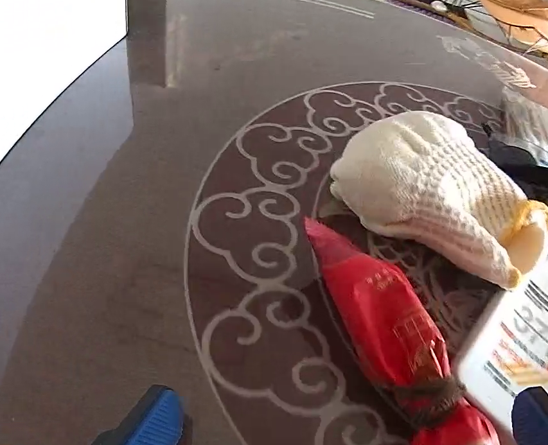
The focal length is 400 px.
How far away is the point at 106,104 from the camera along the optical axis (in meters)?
0.23

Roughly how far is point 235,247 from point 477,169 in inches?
4.44

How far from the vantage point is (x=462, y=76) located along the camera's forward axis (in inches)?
12.60

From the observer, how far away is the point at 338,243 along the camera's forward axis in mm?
145

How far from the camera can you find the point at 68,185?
0.19 metres

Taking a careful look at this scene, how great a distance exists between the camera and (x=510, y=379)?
125mm

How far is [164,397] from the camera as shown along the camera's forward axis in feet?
0.33

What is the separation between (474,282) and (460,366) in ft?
0.20

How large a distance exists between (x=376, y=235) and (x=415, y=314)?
0.07 metres

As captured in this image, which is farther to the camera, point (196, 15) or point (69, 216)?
point (196, 15)

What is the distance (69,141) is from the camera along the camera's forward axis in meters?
0.21

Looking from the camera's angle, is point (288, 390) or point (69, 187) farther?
point (69, 187)

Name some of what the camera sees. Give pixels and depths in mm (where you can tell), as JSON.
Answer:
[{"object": "white sunscreen bottle", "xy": [527, 345], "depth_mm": 136}, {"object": "cream knit glove", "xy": [431, 190], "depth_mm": 149}, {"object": "round glass table", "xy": [64, 280]}, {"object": "white container", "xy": [0, 87]}, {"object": "red snack packet", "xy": [398, 338], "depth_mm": 122}]

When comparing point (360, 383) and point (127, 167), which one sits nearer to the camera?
point (360, 383)

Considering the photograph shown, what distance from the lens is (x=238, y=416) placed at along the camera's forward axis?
127 mm

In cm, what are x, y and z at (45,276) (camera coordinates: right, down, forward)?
(-10.3, 2.0, 15.4)

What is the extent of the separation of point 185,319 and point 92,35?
22.2 cm

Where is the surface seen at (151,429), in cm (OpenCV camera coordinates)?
(-3.4, 5.3, 9.1)
